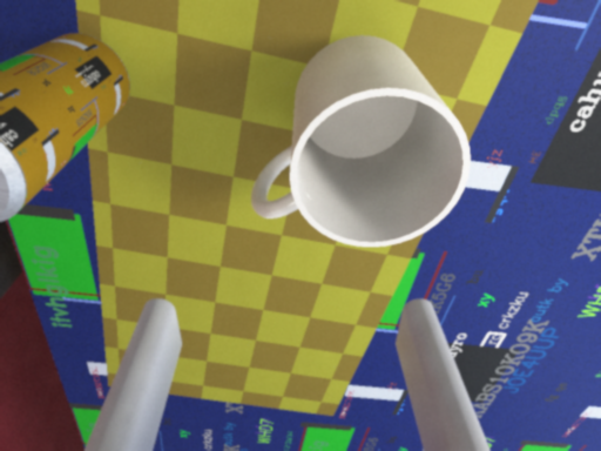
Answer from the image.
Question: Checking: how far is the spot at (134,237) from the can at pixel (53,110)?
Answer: around 17.3 cm

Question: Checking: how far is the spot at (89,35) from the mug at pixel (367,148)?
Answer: around 19.2 cm

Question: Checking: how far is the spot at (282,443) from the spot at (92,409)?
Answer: around 24.2 cm

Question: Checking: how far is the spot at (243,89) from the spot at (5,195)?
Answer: around 15.6 cm

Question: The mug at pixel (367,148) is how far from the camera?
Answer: around 29.7 cm

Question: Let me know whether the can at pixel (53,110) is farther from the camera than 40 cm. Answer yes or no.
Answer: no

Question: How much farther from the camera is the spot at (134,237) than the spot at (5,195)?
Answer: around 18.2 cm

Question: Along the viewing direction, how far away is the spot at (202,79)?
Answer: around 27.3 cm

